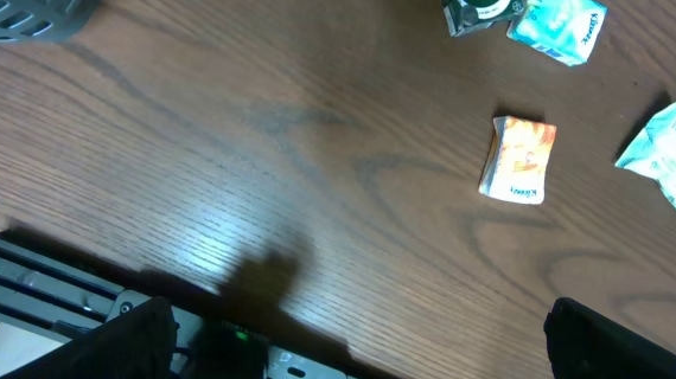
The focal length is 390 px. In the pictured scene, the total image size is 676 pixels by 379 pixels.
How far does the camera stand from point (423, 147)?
1.154ft

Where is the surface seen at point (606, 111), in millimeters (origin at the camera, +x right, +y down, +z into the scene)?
(271, -78, 371)

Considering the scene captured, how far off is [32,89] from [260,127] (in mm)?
177

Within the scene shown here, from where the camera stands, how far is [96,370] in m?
0.071

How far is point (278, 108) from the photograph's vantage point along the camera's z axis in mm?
334

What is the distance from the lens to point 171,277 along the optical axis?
1.099 feet

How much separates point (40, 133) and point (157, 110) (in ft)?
0.296

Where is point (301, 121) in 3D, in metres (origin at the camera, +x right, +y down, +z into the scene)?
(-0.031, -0.059, 0.337)

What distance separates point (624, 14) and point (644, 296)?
11.61 inches

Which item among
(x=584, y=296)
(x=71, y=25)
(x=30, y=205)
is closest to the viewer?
(x=71, y=25)

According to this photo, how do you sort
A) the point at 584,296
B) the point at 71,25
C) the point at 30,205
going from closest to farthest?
the point at 71,25, the point at 30,205, the point at 584,296

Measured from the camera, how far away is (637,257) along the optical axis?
0.389 metres

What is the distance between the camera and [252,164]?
0.335 meters

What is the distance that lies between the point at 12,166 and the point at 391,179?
309 millimetres

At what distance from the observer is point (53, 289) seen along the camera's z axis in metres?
0.300

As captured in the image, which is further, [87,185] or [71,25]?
[87,185]

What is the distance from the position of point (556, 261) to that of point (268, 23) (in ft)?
1.169

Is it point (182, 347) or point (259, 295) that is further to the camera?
point (259, 295)

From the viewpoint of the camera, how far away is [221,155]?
332mm

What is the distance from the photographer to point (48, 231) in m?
0.322

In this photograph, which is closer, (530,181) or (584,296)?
(530,181)

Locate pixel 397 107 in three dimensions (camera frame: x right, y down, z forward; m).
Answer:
(0.054, -0.075, 0.346)

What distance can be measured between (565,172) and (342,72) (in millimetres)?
241
